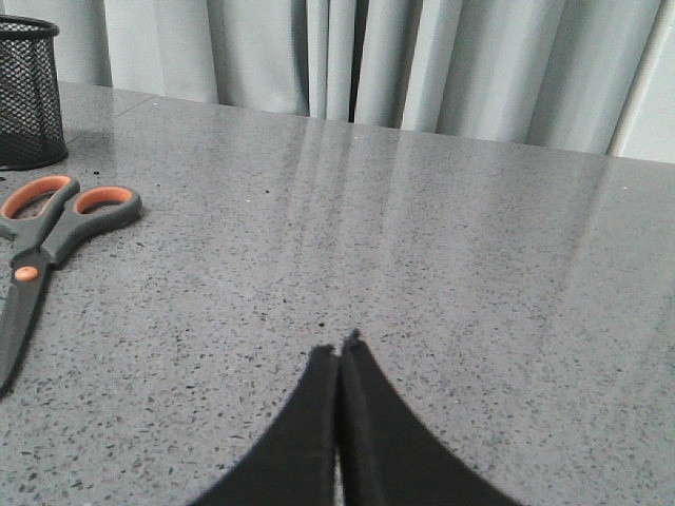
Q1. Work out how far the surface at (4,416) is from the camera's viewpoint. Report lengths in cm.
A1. 18.9 cm

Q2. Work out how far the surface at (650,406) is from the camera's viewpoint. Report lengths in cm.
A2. 23.5 cm

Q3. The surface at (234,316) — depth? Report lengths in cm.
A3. 25.7 cm

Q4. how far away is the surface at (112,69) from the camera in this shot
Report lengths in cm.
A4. 64.0 cm

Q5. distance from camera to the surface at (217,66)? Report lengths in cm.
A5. 65.1 cm

